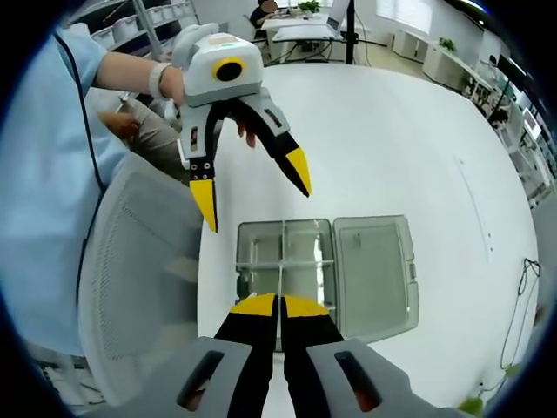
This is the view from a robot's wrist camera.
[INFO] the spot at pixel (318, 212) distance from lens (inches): 10.7
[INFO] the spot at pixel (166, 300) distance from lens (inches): 9.4
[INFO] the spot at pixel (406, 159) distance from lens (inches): 11.5
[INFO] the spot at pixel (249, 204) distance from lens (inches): 11.5
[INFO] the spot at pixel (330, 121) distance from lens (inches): 13.9
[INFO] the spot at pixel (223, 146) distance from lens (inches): 14.0
